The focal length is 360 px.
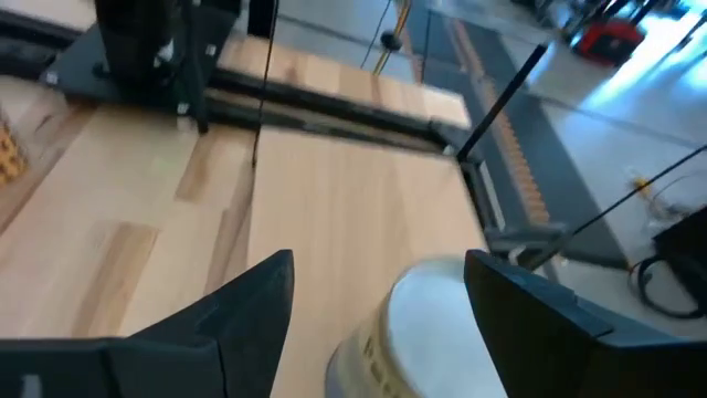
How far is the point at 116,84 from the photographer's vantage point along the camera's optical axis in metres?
0.325

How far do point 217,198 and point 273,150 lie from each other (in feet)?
0.216

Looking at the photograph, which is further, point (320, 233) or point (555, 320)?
point (320, 233)

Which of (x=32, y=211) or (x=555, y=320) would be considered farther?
(x=32, y=211)

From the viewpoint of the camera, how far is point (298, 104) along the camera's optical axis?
0.404m

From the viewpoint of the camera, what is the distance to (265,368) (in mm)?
79

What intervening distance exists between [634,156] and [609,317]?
316.0 cm

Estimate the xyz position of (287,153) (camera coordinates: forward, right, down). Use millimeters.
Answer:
(310, -55, -42)

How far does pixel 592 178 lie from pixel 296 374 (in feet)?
8.168

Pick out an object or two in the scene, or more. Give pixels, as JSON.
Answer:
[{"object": "upright can", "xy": [425, 331]}]

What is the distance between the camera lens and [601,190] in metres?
2.114

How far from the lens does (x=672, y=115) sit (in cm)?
323.9

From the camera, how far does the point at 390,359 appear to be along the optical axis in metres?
0.126

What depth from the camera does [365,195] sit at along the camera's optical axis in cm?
30.6

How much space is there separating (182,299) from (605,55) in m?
4.500

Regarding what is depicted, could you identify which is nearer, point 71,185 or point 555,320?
point 555,320

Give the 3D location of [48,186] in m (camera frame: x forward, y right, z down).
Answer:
(0.275, -0.235, -0.012)

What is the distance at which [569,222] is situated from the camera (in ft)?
5.998
